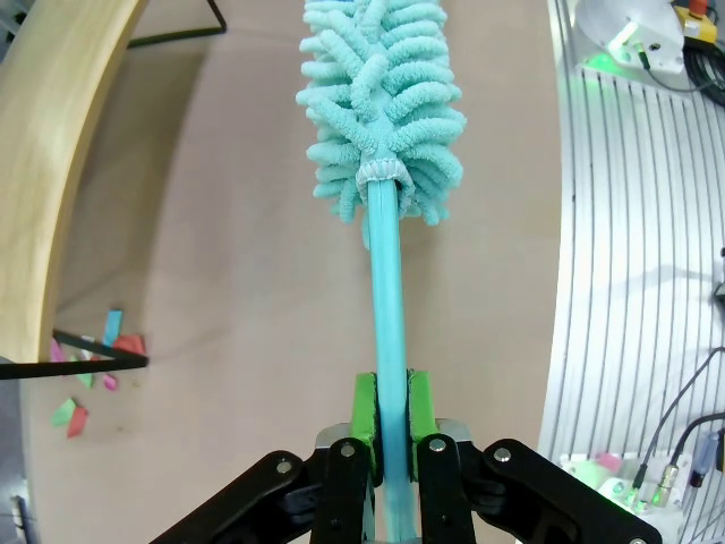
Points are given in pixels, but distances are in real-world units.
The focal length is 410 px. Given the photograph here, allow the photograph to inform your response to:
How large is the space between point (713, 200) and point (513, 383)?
517mm

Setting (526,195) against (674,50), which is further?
(674,50)

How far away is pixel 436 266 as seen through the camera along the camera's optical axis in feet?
1.232

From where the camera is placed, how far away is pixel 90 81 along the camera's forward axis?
246mm

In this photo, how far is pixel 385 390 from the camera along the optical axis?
13.1 cm

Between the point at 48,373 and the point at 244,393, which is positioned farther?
the point at 244,393

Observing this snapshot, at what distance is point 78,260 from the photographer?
40.0cm

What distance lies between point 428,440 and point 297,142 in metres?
0.354

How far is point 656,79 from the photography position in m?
0.515

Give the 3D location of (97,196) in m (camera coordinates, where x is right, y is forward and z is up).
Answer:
(-0.321, 0.408, 0.098)

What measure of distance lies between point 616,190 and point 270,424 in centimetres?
55.0

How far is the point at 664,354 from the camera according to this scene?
48.1 centimetres

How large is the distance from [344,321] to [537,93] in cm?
31.7

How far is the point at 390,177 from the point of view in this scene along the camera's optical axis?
0.428 feet

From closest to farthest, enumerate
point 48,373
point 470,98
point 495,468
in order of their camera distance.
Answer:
1. point 495,468
2. point 48,373
3. point 470,98

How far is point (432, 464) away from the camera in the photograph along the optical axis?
0.099 m

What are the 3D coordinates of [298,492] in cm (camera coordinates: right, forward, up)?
(-1.8, 9.6, -5.5)

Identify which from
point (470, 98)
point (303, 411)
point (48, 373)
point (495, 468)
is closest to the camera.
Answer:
point (495, 468)

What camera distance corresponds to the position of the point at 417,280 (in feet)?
1.231

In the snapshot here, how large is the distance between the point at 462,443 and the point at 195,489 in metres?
0.366

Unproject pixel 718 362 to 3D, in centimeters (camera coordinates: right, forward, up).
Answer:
(55.0, 46.9, -13.0)

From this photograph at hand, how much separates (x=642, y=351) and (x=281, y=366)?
481 millimetres

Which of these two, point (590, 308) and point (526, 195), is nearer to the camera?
point (526, 195)
